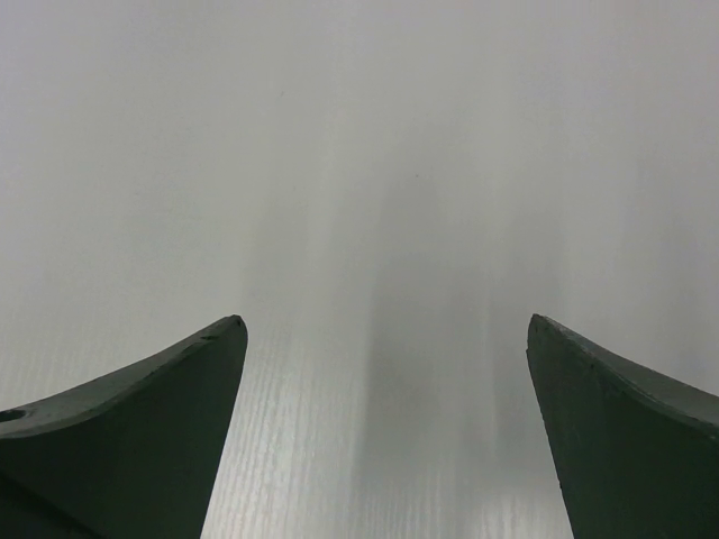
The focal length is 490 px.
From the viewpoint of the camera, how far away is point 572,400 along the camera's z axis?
11.0 centimetres

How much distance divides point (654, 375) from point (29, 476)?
0.11m

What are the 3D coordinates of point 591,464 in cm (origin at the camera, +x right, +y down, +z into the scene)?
(5.0, 4.2, 10.0)

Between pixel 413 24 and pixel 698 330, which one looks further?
pixel 413 24

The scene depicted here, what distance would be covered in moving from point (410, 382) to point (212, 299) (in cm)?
10.4

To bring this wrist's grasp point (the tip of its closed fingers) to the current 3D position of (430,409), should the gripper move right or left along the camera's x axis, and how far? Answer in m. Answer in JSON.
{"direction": "right", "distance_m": 0.023}

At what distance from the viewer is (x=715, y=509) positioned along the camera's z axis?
0.202 ft

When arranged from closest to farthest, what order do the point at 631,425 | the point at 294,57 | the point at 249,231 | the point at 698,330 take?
1. the point at 631,425
2. the point at 698,330
3. the point at 249,231
4. the point at 294,57

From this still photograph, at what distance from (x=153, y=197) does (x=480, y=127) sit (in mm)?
175

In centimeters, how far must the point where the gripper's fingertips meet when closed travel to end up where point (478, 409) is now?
8.3

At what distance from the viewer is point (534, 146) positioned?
0.23 metres

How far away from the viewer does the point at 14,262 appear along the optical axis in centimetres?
26.8

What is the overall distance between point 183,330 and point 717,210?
256 mm

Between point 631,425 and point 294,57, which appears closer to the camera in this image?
point 631,425

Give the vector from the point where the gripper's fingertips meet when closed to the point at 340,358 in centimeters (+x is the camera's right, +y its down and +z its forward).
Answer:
(-1.6, 2.3, 7.3)

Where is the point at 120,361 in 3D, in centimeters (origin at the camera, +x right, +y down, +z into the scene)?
(-11.5, 4.4, 24.1)

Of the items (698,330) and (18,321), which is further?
(18,321)

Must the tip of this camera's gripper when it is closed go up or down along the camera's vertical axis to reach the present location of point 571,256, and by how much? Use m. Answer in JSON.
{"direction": "up", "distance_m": 0.024}

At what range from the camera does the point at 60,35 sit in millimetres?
309

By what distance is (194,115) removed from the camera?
0.902ft

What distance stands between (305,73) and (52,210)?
157 millimetres

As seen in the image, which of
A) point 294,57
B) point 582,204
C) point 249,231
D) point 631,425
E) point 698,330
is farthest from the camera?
point 294,57

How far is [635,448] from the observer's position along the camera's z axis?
0.268 ft

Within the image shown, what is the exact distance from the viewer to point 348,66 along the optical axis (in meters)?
0.27

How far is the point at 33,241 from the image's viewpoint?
0.27 meters

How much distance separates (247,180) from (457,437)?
0.537 feet

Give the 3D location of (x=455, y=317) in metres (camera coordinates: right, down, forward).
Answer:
(0.044, 0.022, 0.218)
